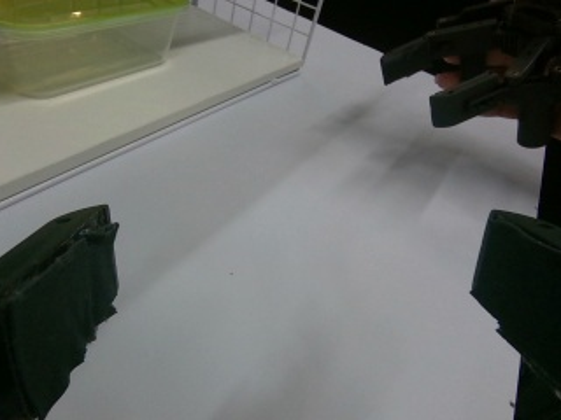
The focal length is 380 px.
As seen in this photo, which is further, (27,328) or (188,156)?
(188,156)

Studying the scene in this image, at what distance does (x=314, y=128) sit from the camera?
32.9cm

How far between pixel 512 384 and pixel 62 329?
0.208 m

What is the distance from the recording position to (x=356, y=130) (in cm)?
34.7

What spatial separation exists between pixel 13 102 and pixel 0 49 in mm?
30

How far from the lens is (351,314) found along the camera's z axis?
19.7 cm

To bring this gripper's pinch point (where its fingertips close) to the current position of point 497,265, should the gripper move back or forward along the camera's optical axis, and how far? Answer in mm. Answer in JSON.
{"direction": "back", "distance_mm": 30}

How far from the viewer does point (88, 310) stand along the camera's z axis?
7.8 cm

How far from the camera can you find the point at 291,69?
0.393m

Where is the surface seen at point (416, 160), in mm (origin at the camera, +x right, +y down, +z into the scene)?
(116, -43, 333)

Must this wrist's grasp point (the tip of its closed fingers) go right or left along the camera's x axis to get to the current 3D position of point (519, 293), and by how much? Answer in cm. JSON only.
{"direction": "right", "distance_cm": 4.5}

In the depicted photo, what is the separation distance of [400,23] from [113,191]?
58.9 cm

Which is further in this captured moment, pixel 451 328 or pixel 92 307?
pixel 451 328

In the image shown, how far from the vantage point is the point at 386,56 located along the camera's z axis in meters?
0.311

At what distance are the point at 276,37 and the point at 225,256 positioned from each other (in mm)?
360

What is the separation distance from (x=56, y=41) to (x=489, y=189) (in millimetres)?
339

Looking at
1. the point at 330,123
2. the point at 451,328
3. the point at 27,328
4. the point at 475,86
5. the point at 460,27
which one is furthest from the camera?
the point at 330,123

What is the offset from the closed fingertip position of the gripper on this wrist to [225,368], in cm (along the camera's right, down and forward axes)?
(-2.7, 5.9, 4.5)

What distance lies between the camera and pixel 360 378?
17.2cm

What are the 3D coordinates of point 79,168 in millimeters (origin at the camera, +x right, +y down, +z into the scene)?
(-117, -24, 215)

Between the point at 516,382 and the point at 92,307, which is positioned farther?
the point at 516,382

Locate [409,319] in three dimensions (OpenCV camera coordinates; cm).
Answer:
(6.8, 5.8, 20.4)

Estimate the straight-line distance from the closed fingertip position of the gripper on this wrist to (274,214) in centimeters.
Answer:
12.3

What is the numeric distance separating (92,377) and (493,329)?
0.203m

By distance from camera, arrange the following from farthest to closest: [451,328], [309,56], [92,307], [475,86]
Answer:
[309,56] > [475,86] > [451,328] > [92,307]

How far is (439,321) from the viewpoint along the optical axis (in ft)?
0.686

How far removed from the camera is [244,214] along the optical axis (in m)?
0.230
